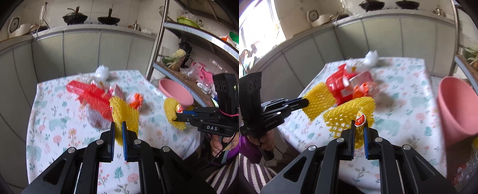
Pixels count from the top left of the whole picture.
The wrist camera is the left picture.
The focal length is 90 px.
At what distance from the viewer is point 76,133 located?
189mm

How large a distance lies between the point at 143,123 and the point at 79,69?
976 mm

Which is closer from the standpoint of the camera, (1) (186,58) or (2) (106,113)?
(2) (106,113)

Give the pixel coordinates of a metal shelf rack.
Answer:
(194, 34)

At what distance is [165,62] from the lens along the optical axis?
0.620 meters

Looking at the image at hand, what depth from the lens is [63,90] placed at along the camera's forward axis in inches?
11.66

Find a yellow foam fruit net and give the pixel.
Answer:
(125, 113)

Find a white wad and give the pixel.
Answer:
(102, 72)

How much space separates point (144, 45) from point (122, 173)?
131.9 centimetres

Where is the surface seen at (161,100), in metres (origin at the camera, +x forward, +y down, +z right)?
(0.337, -0.003, 0.168)

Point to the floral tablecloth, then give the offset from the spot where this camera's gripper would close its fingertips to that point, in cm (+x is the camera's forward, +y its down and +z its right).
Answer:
(49, 119), offset (6.6, 1.5, -19.0)

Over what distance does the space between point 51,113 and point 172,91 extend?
63.1 centimetres

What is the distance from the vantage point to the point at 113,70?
1.144 metres

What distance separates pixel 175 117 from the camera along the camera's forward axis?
152 millimetres

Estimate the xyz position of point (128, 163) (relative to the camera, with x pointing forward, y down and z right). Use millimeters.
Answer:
(155, 124, 20)

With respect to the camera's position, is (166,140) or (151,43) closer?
(166,140)

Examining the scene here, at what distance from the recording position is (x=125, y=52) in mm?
1029

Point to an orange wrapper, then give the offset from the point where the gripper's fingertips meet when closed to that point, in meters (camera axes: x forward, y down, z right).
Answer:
[136, 100], offset (0.106, -0.038, 0.047)

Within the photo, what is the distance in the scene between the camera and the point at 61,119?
0.681 ft

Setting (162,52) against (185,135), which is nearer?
(185,135)

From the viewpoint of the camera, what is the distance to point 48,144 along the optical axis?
0.147 metres

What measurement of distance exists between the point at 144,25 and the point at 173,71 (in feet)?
3.740

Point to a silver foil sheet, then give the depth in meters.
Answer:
(95, 117), 0.220 meters
